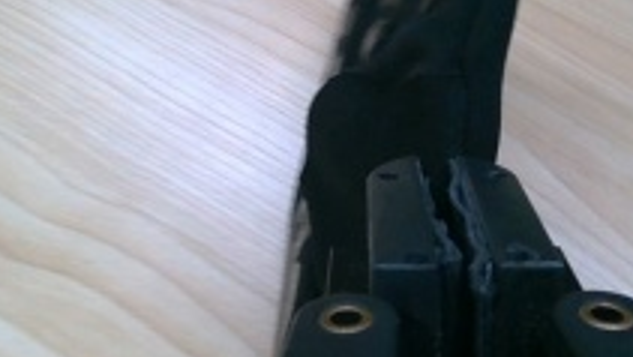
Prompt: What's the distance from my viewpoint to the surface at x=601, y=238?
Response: approx. 0.210 m

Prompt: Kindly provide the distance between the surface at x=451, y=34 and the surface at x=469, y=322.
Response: approx. 0.064 m

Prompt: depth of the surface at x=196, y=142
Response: approx. 0.223 m

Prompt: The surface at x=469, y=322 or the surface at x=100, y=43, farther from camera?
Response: the surface at x=100, y=43

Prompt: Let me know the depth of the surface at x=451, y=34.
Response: approx. 0.123 m

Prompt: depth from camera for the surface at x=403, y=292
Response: approx. 0.078 m

